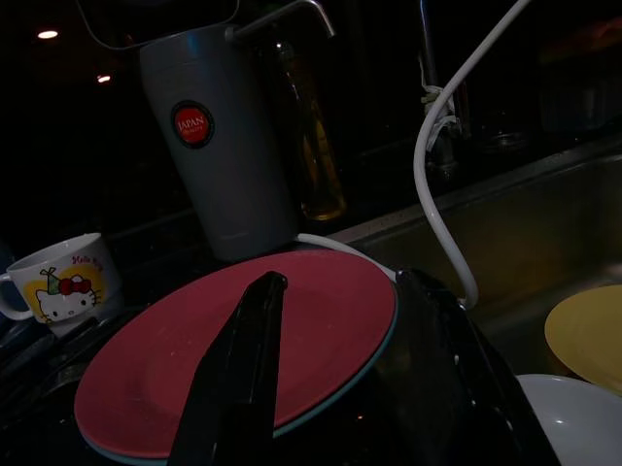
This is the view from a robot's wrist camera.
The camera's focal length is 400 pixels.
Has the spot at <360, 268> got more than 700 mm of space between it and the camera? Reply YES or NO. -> NO
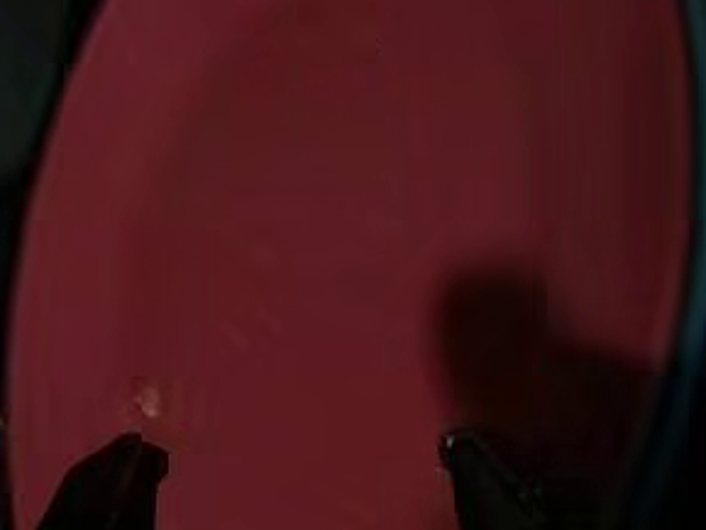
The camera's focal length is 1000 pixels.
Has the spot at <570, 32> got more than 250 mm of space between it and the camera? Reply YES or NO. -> NO
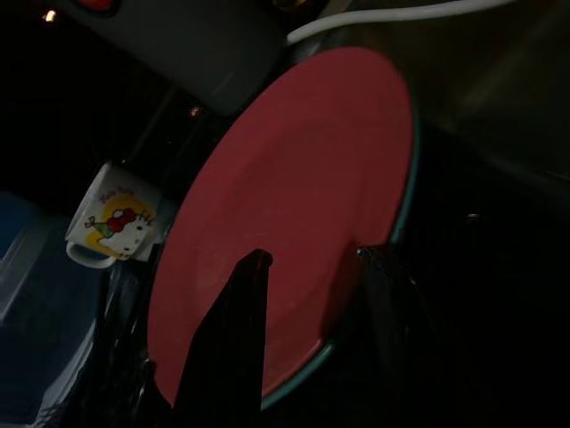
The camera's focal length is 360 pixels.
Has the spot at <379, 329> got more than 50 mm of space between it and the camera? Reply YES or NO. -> YES
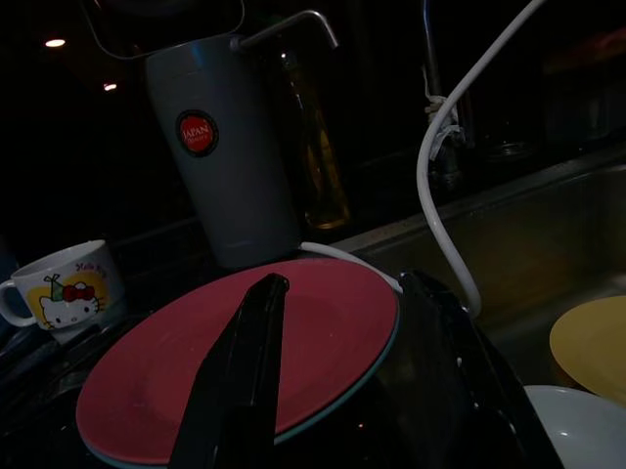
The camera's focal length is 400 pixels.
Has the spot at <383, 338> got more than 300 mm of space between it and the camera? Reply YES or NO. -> NO
